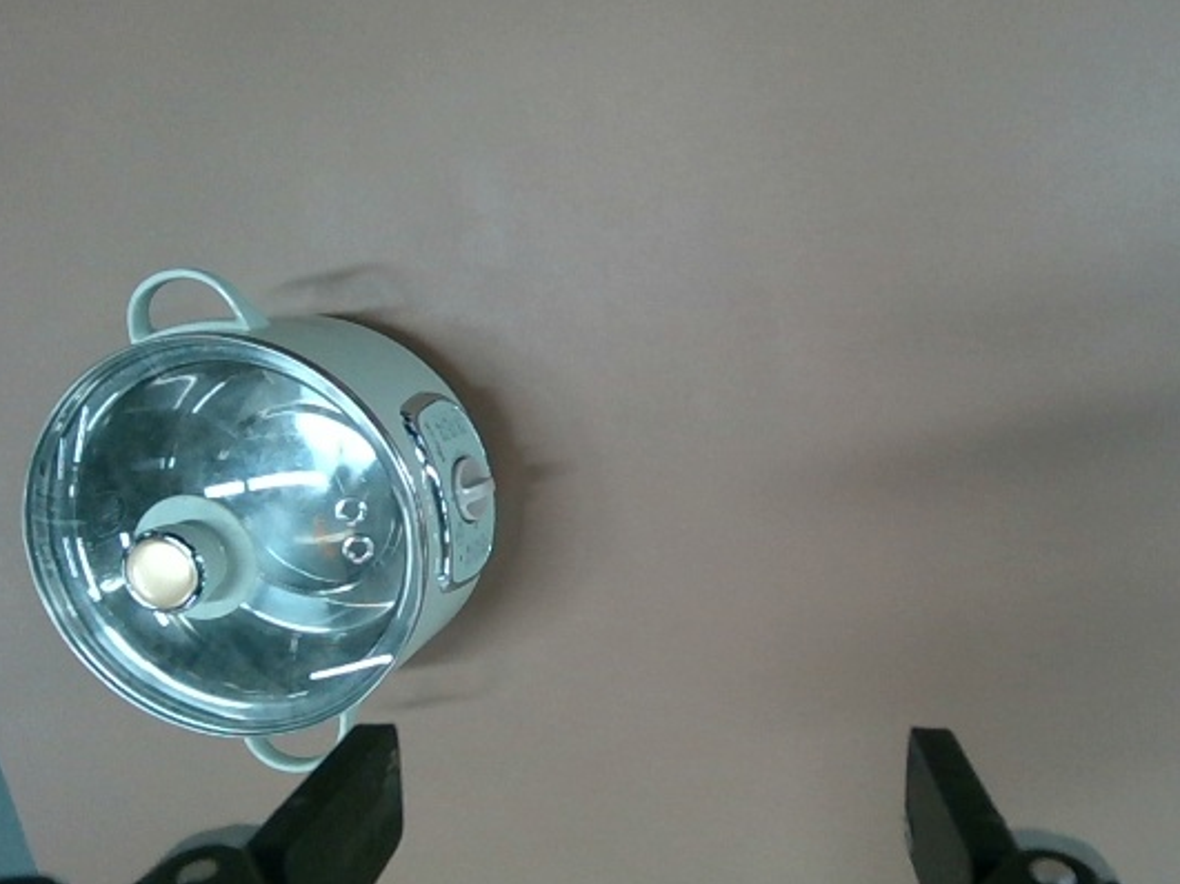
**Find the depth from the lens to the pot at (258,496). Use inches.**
21.5 inches

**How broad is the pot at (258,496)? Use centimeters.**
24.7 centimeters

